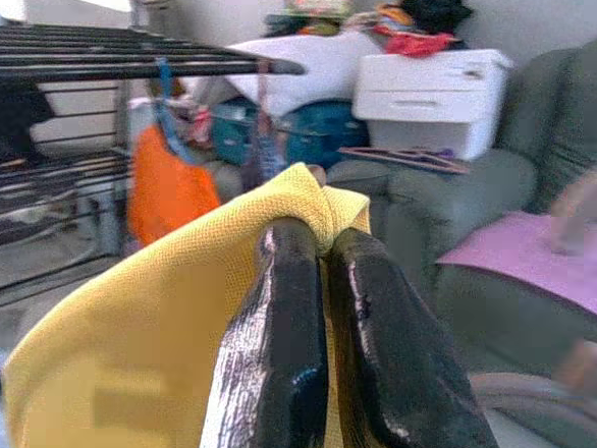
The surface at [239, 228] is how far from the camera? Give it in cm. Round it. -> 10
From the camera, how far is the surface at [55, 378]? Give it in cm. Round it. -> 14
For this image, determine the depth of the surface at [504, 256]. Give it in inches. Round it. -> 36
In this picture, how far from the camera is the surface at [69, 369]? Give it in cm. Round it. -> 14
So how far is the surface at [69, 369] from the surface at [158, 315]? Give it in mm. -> 50
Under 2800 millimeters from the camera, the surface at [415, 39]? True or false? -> true
